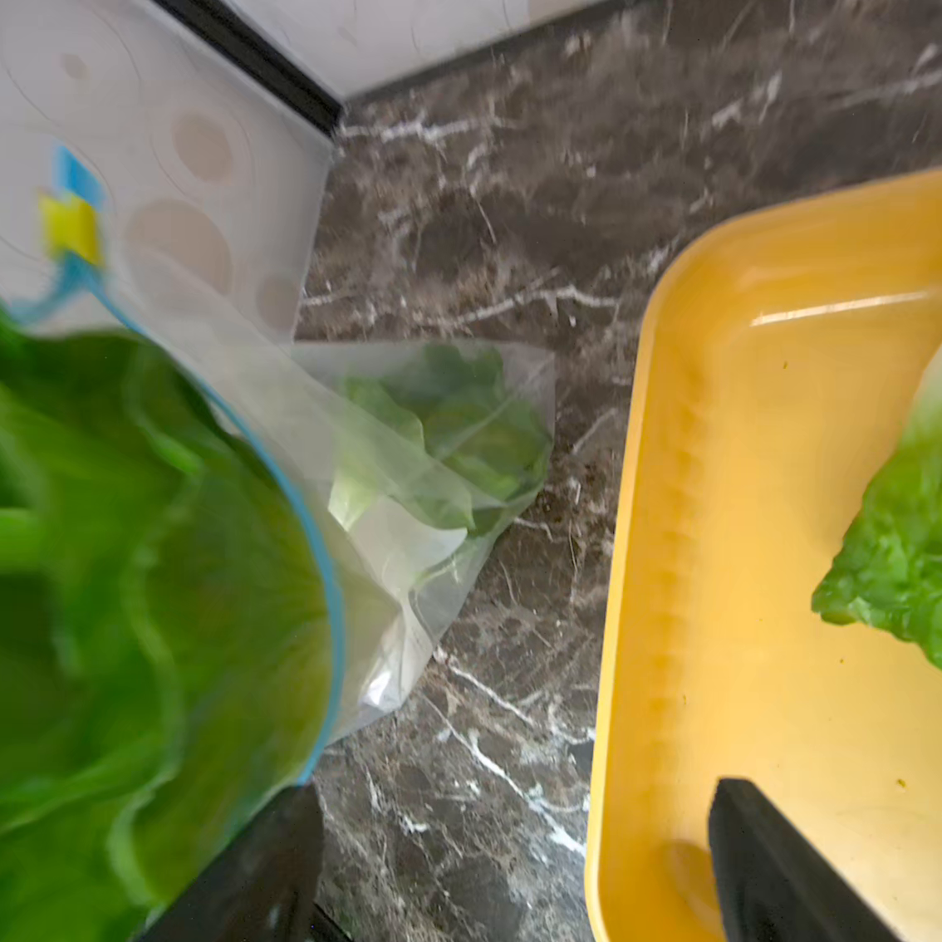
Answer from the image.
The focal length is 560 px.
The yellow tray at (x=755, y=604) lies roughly 0.25 m from the fingertips.
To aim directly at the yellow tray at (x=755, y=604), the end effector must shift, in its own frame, down.
